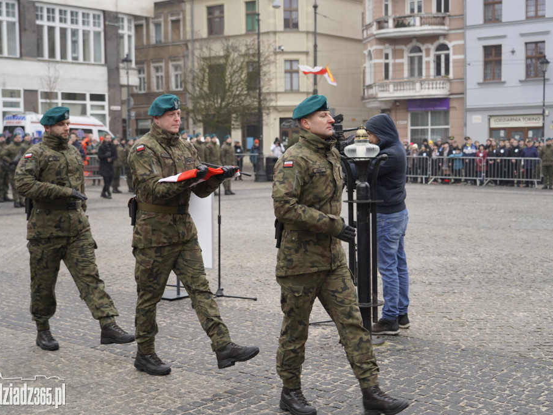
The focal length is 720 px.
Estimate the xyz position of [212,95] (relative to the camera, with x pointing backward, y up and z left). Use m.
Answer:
(-42.48, 6.55, 3.75)

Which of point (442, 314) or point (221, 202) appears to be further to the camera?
point (221, 202)

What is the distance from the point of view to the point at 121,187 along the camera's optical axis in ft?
94.3

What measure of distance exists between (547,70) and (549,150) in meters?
15.8

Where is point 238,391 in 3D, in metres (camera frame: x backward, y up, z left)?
(-5.11, -1.30, 0.27)

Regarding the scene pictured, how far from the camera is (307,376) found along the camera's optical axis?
17.7 ft

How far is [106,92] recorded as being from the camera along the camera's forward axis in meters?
42.4

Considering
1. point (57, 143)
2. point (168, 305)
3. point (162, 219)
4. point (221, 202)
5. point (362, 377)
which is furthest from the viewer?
point (221, 202)

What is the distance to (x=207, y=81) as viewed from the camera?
1670 inches

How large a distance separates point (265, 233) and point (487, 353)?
806cm

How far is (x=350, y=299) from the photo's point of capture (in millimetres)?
4623

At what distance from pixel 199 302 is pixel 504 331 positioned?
9.60 feet

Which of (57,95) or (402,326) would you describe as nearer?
(402,326)

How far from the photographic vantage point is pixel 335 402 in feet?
15.9

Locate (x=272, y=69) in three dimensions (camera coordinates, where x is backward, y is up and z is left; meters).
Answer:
(-51.06, 9.76, 0.26)

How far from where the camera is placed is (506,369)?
5462mm

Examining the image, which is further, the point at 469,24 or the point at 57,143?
the point at 469,24

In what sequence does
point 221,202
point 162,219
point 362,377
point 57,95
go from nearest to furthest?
point 362,377 < point 162,219 < point 221,202 < point 57,95

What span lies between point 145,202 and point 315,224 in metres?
1.59

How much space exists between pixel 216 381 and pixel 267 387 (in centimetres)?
41

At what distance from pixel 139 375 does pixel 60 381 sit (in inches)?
22.8

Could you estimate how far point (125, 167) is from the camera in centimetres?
2680

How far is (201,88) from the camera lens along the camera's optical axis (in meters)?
42.5
